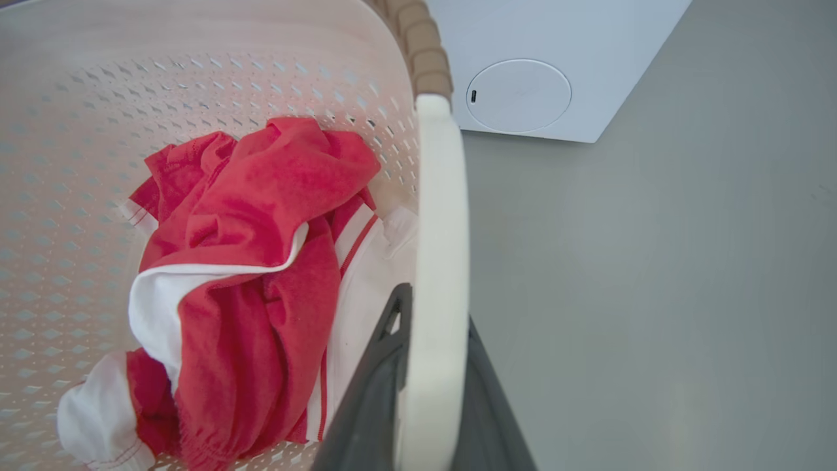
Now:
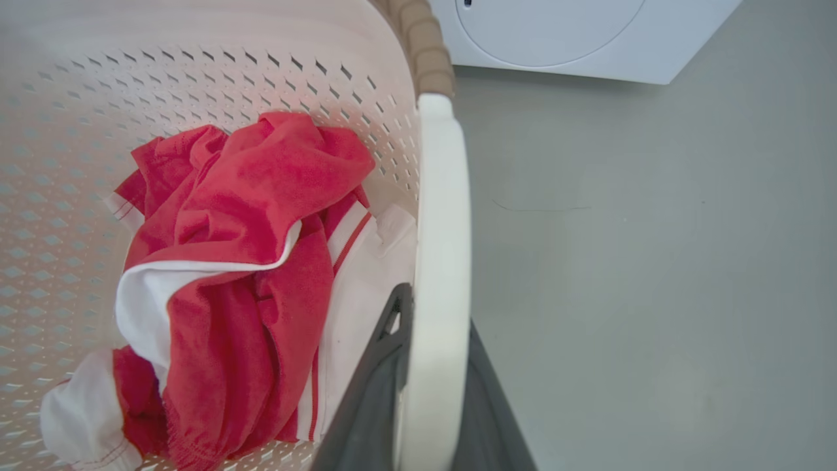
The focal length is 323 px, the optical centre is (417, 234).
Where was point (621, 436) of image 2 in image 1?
[573, 350]
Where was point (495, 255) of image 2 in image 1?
[496, 241]
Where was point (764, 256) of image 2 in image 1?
[664, 243]
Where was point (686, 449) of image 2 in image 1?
[614, 358]
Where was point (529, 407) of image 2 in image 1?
[517, 332]
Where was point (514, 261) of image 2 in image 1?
[508, 245]
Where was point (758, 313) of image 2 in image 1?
[659, 277]
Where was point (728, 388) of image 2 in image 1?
[640, 322]
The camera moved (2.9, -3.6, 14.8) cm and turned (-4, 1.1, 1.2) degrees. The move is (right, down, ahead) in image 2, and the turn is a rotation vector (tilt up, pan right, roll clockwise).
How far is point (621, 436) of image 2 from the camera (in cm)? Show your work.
Match in image 1: (573, 350)
Lens distortion: small
Without the rotation = (573, 350) rotated by (4, -1.1, -1.2) degrees = (564, 321)
Shift in y = 321 - 436 = -115 px
Pixels from centre = 321 - 234 = 87 px
Depth = (focal length * move down - pixels from centre * move ahead) / shift = (323 * (-3.6) - 87 * 14.8) / (-115) = (-1162.8 - 1287.6) / (-115) = -2450.4 / (-115) = 21.3 cm
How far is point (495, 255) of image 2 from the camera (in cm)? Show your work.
Match in image 1: (496, 241)
Lens distortion: small
Without the rotation = (496, 241) rotated by (4, -1.1, -1.2) degrees = (489, 217)
Shift in y = 217 - 255 = -38 px
Pixels from centre = 217 - 234 = -17 px
Depth = (focal length * move down - pixels from centre * move ahead) / shift = (323 * (-3.6) - (-17) * 14.8) / (-38) = (-1162.8 - (-251.6)) / (-38) = -911.2 / (-38) = 24.0 cm
